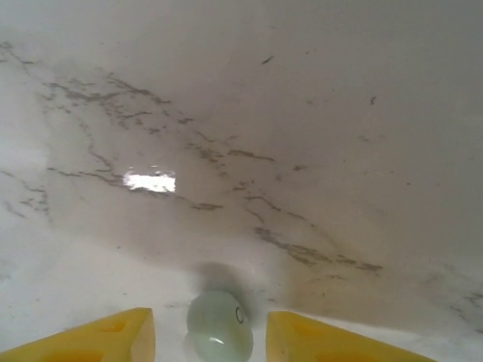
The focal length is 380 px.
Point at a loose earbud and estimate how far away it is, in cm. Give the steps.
Pixel: (220, 330)
Edges: (191, 343), (247, 317)
Apparent span = √((247 − 191)² + (343 − 317)²) = 62 px
Real span ≈ 1.6 cm
Distance = focal length × real span / apparent span = 380 × 1.6 / 62 = 9.8 cm
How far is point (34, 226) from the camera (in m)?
0.113
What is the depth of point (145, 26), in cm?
7.6
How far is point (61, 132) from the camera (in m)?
0.094
